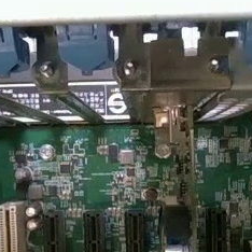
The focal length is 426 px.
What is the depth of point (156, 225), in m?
0.216
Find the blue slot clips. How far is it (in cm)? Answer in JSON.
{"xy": [83, 46], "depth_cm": 9.2}
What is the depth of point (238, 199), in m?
0.216
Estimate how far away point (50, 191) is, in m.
0.215
